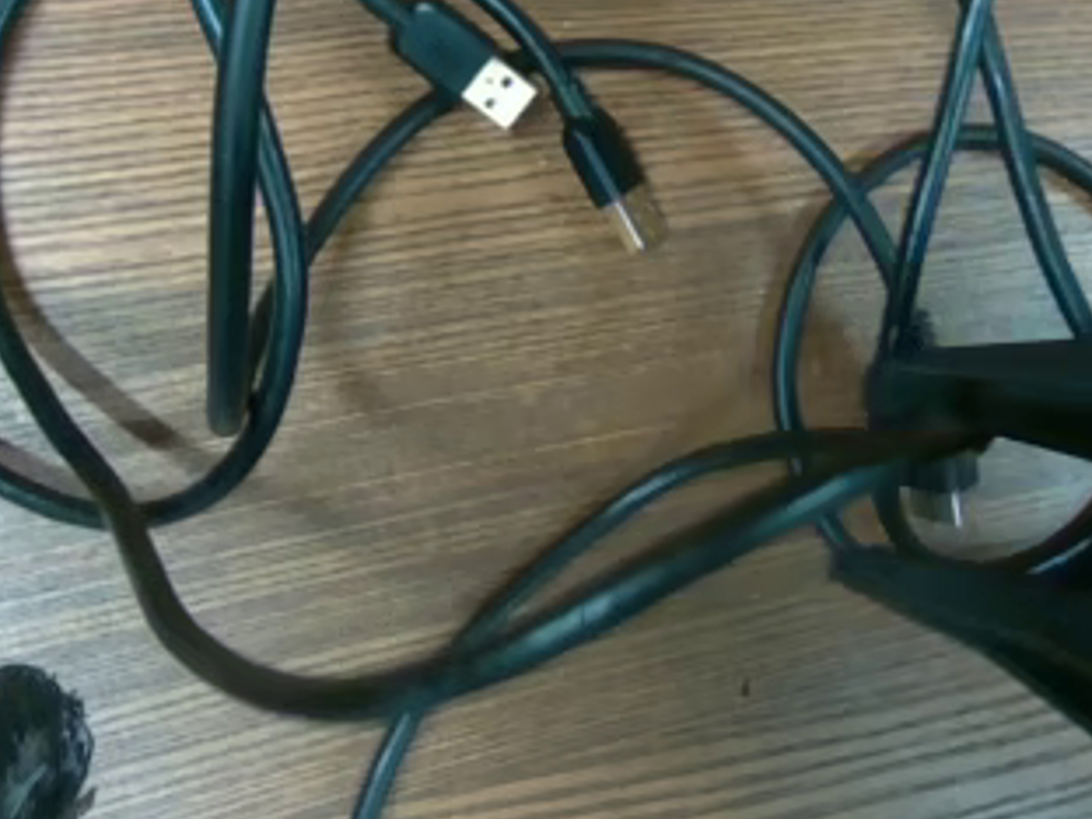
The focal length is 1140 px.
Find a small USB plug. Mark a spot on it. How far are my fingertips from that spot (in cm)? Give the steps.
Where the fingertips would meet: at (610, 736), depth ≈ 9.5 cm
Small USB plug: at (446, 47), depth ≈ 23.9 cm
Forward = object depth - fingertip depth = 23.9 - 9.5 = 14.4 cm
Right of the fingertips ≈ -3.6 cm
Down from the fingertips ≈ -9.4 cm
Straight-line distance = √(forward² + right² + down²) = √(14.4² + (-3.6)² + (-9.4)²) = 17.6 cm
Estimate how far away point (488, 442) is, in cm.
25.6
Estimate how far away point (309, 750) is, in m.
0.245
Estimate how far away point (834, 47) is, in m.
0.279
